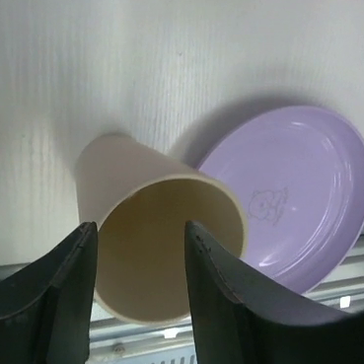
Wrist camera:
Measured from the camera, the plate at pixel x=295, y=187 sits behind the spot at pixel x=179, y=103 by 7 cm.
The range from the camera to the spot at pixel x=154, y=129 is 30 cm.
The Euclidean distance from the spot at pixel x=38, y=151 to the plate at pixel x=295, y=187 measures 24 cm.
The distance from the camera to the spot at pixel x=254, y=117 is 31 cm.
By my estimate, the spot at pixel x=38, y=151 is 27 cm from the camera.
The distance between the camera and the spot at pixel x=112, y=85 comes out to 28 cm.
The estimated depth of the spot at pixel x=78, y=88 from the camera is 27 cm.
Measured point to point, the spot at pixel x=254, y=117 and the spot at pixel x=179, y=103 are 6 cm apart.
